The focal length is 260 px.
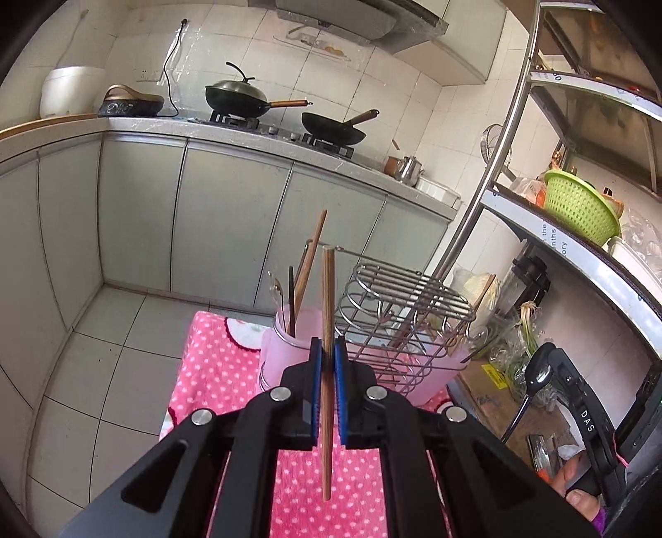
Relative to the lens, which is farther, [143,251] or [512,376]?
[143,251]

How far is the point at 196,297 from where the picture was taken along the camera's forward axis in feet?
3.42

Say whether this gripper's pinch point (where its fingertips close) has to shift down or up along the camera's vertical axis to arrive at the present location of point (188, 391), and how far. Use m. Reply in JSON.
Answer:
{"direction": "down", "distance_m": 0.120}

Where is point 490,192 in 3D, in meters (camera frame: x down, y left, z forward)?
(-0.212, -0.388, 0.497)

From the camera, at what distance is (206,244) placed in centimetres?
91.7

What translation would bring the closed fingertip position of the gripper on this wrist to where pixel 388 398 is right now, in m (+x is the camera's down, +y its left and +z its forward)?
(0.004, -0.020, -0.056)

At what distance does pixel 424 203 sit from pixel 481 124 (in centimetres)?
57.0

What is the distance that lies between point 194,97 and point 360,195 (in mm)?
1071

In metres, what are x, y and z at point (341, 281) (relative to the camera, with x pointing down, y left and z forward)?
(0.002, -0.059, 1.166)

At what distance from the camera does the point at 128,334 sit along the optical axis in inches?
30.58

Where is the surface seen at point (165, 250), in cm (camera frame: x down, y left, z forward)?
(-12.1, 66.4, 88.0)

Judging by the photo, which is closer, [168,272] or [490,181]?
[490,181]

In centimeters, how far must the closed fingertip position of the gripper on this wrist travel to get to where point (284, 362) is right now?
15.4

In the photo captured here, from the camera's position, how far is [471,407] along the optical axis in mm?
437

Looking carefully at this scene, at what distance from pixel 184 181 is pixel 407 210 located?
0.90 m

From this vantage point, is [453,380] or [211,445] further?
[453,380]

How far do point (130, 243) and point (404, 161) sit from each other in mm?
1339

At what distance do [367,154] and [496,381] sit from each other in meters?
1.36

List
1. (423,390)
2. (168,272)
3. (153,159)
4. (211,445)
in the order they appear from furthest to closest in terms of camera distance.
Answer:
(168,272), (153,159), (423,390), (211,445)

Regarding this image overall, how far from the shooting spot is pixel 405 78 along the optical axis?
113.8 centimetres

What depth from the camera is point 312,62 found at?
1011 millimetres

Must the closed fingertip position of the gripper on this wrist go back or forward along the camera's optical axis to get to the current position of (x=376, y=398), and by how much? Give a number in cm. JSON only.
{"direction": "back", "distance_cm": 5.6}

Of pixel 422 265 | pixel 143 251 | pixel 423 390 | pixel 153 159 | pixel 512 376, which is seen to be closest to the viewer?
pixel 423 390

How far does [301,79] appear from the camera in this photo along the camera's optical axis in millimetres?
1062

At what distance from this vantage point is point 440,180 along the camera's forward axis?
3.959 ft

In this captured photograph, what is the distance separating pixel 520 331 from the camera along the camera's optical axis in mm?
523

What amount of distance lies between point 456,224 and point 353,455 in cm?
109.1
